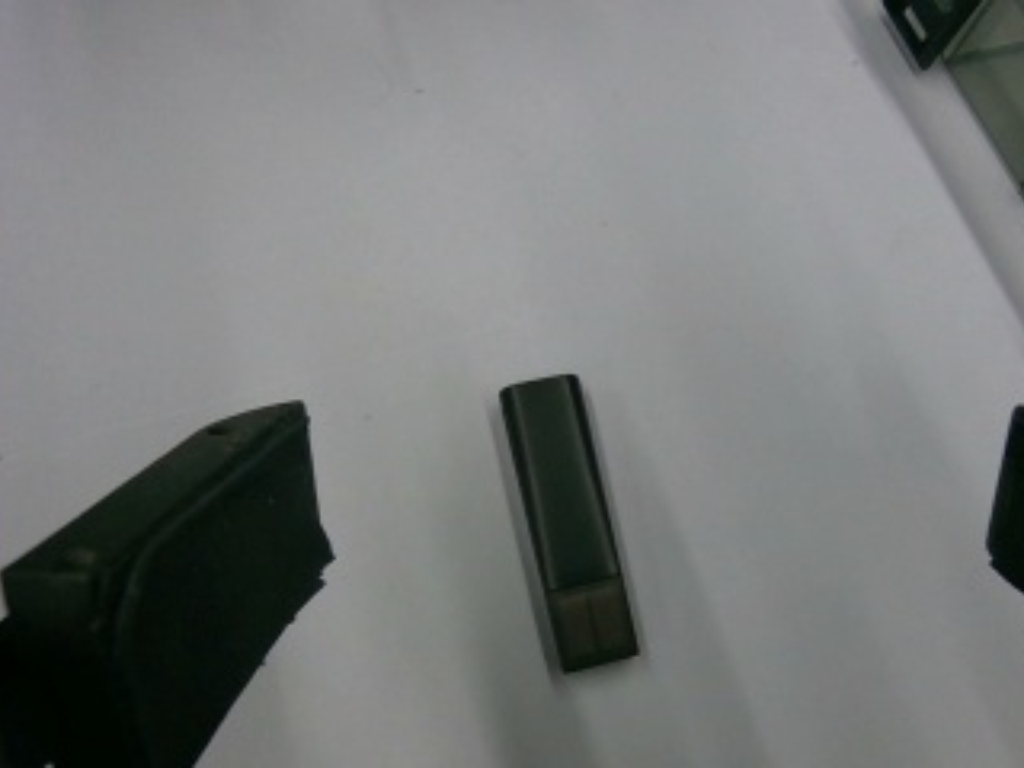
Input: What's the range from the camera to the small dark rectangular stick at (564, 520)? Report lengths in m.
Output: 0.148m
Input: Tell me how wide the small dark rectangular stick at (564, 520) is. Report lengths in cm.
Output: 1.7cm
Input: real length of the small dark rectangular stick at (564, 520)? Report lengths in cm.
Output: 6.2cm
